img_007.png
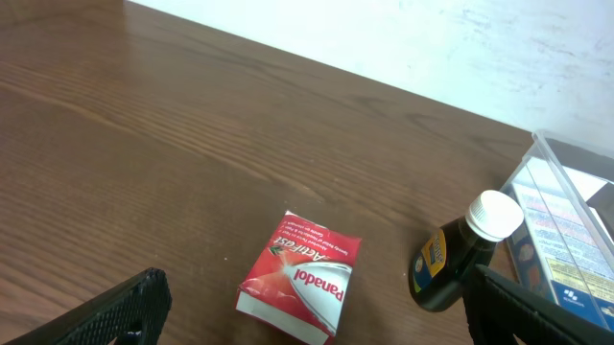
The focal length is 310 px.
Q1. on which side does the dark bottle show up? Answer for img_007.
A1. right

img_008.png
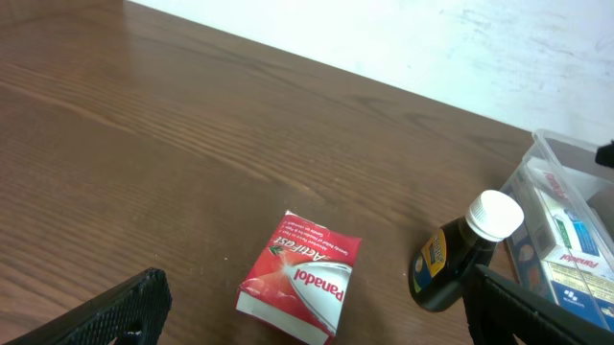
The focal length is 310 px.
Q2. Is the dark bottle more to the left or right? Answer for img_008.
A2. right

